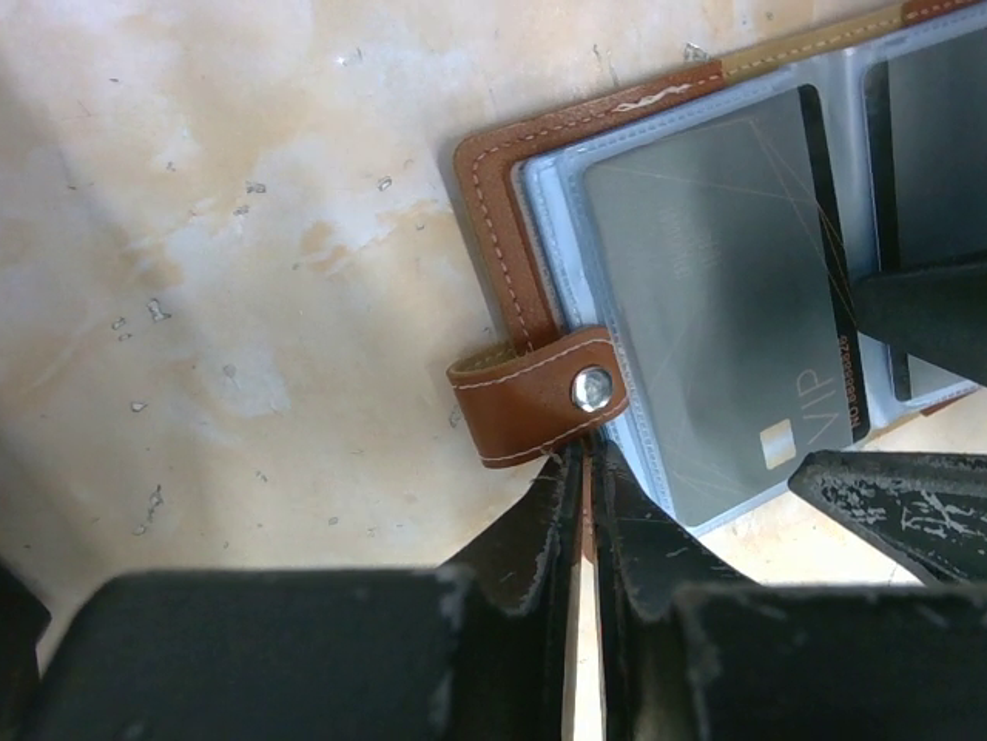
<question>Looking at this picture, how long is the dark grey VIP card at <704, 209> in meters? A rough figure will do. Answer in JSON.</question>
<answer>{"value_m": 0.08}</answer>
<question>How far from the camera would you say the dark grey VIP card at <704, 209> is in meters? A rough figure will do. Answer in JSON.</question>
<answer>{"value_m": 0.14}</answer>
